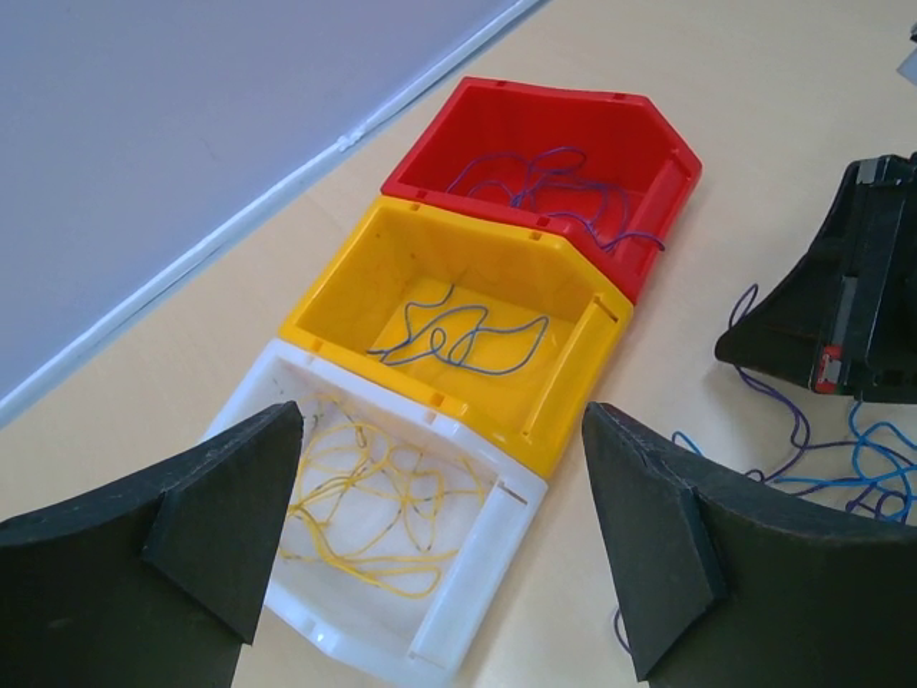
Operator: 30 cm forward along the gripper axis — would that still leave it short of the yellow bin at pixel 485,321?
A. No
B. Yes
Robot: A. No
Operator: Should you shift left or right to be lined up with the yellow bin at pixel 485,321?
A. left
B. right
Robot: B. right
